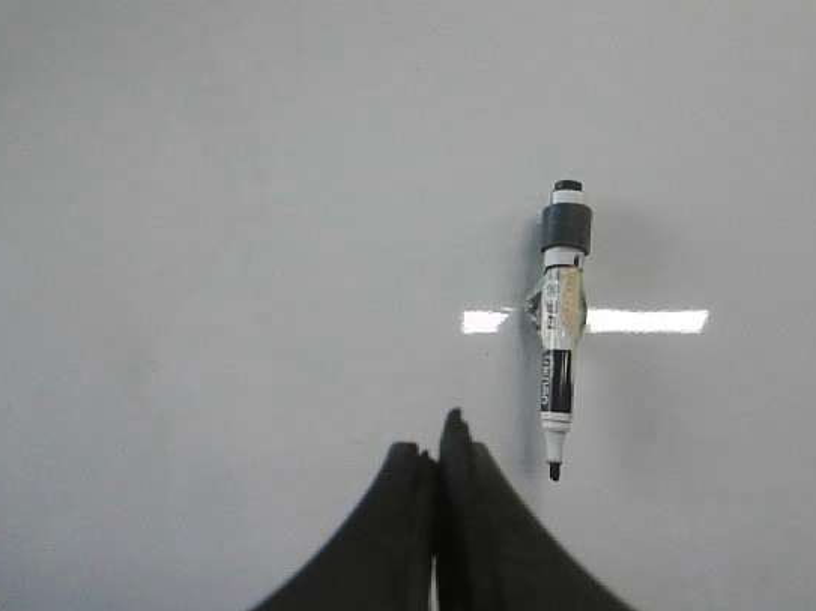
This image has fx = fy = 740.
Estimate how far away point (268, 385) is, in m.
0.353
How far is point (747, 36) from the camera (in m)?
0.372
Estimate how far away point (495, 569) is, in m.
0.081
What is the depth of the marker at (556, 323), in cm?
33.4
